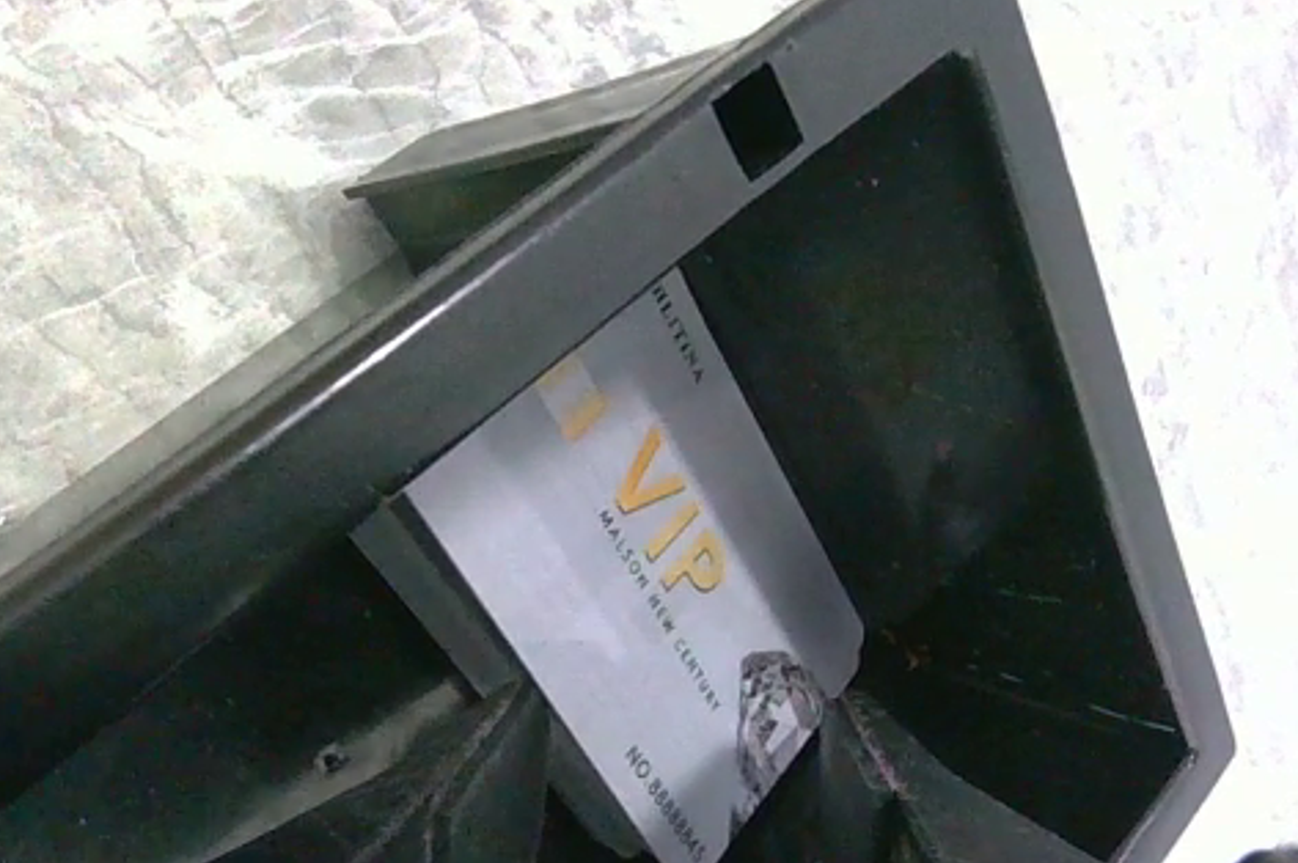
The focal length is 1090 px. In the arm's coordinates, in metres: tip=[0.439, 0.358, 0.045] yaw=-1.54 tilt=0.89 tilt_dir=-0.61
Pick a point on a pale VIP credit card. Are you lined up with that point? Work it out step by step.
Pale VIP credit card: pixel (622, 520)
Where the gripper would land if it went straight down: (634, 667)
Offset right in the image ≈ -0.002 m
Offset up in the image ≈ 0.023 m
Image right, in the arm's axes = (cos(yaw), sin(yaw)) = (cos(-1.54), sin(-1.54)) = (0.031, -1.000)
Image up, in the arm's axes = (-sin(yaw), cos(yaw)) = (1.000, 0.031)
Move = offset right * image right + offset up * image up = -0.002 * (0.031, -1.000) + 0.023 * (1.000, 0.031) = (0.023, 0.003) m
New position = tip + move = (0.439, 0.358) + (0.023, 0.003) = (0.462, 0.361) m
Length of the move = sqrt(0.023^2 + 0.003^2) = 0.023 m
Lined up (within 0.02 m)? 0.023 >= 0.02, so no
